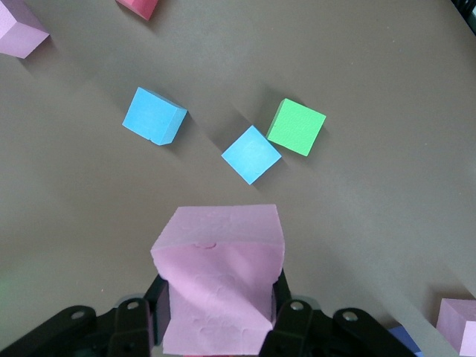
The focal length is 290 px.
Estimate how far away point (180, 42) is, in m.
0.43
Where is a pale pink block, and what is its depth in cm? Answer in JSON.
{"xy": [457, 319], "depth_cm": 46.0}
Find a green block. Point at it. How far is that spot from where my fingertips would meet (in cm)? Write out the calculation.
Where the fingertips would meet: at (222, 290), depth: about 16.4 cm
Green block: at (296, 124), depth: about 38.9 cm
Forward = object depth - fingertip depth = 38.9 - 16.4 = 22.5 cm
Right of the fingertips: about 8.6 cm
Down from the fingertips: about -13.9 cm
Total distance = sqrt(forward^2 + right^2 + down^2) = sqrt(22.5^2 + 8.6^2 + (-13.9)^2) = 27.8 cm
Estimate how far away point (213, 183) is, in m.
0.48
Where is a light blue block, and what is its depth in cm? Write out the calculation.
Position in the image: (250, 155)
Edge pixels: (236, 170), (267, 140)
Apparent span = sqrt((267 - 236)^2 + (170 - 140)^2) = 43 px
Actual span: about 6.0 cm
Depth = focal length * actual span / apparent span = 290 * 6.0 / 43 = 40.5 cm
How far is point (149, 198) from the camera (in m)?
0.49
